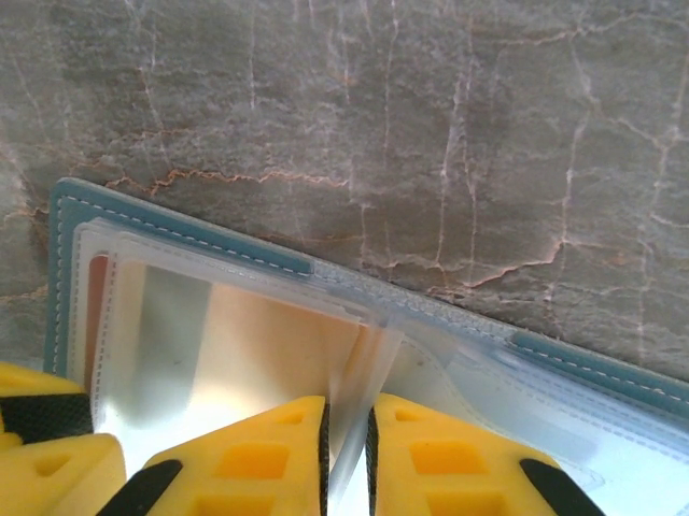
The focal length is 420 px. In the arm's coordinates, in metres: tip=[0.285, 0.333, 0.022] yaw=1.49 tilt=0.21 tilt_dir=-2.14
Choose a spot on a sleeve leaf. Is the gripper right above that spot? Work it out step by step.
Sleeve leaf: at (361, 366)
Going straight down, the gripper lands at: (350, 412)
Error right in the image ≈ 0.002 m
Error up in the image ≈ 0.012 m
Image right, in the arm's axes = (cos(yaw), sin(yaw)) = (cos(1.49), sin(1.49)) = (0.081, 0.997)
Image up, in the arm's axes = (-sin(yaw), cos(yaw)) = (-0.997, 0.081)
Move = error right × image right + error up × image up = 0.002 × (0.081, 0.997) + 0.012 × (-0.997, 0.081) = (-0.012, 0.003) m
New position = tip + move = (0.285, 0.333) + (-0.012, 0.003) = (0.273, 0.336) m
Length of the move = √((-0.012)² + 0.003²) = 0.012 m
Lined up (within 0.02 m)? 0.012 < 0.02, so yes
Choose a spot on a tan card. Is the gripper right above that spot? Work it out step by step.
Tan card: at (258, 344)
Going straight down, the gripper lands at: (350, 412)
Error right in the image ≈ -0.020 m
Error up in the image ≈ 0.015 m
Image right, in the arm's axes = (cos(yaw), sin(yaw)) = (cos(1.49), sin(1.49)) = (0.081, 0.997)
Image up, in the arm's axes = (-sin(yaw), cos(yaw)) = (-0.997, 0.081)
Move = error right × image right + error up × image up = -0.020 × (0.081, 0.997) + 0.015 × (-0.997, 0.081) = (-0.017, -0.019) m
New position = tip + move = (0.285, 0.333) + (-0.017, -0.019) = (0.268, 0.314) m
Length of the move = √((-0.017)² + (-0.019)²) = 0.025 m
Lined up (within 0.02 m)? 0.025 ≥ 0.02, so no
